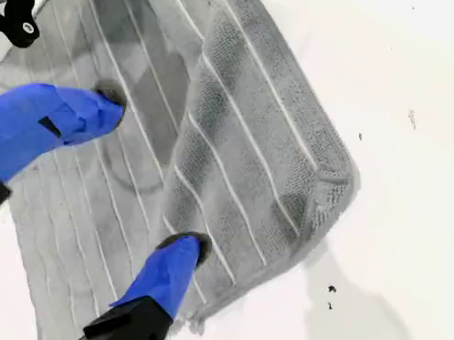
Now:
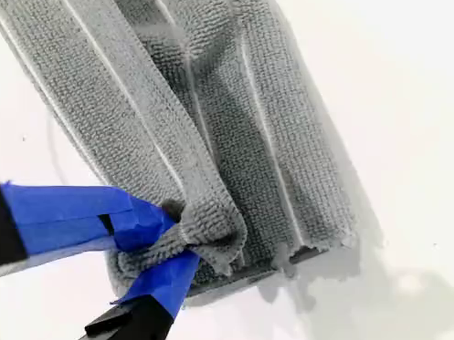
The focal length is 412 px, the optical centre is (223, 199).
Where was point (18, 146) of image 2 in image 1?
[11, 249]
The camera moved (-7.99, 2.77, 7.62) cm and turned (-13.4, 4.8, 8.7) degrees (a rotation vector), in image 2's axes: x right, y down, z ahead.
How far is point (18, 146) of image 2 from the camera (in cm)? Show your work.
In image 1: (11, 249)
Lens distortion: small
With the camera's turn undone = (11, 249) rotated by (13.4, -4.8, -8.7) degrees = (-29, 188)
Shift in x = -29 - 18 = -47 px
Pixels from centre = -29 - 223 = -252 px
Depth = (focal length × move right - pixels from centre × move ahead) / shift = (412 × (-7.99) - (-252) × 7.62) / (-47) = (-3291.88 - (-1920.24)) / (-47) = -1371.64 / (-47) = 29.2 cm
